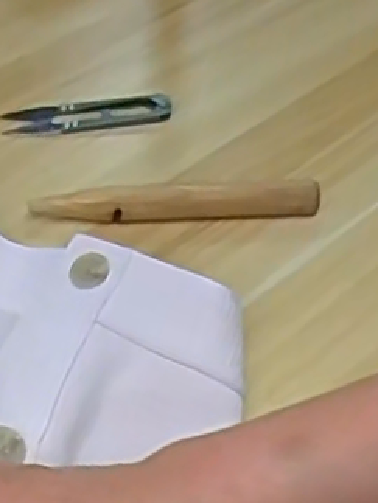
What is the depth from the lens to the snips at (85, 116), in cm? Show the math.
Edge pixels: (4, 119), (171, 102)
Actual span parallel to the image plane: about 10.4 cm
Apparent span = sqrt((171 - 4)^2 + (119 - 102)^2) = 168 px
Focal length: about 870 px
Depth = focal length * actual span / apparent span = 870 * 10.4 / 168 = 53.9 cm
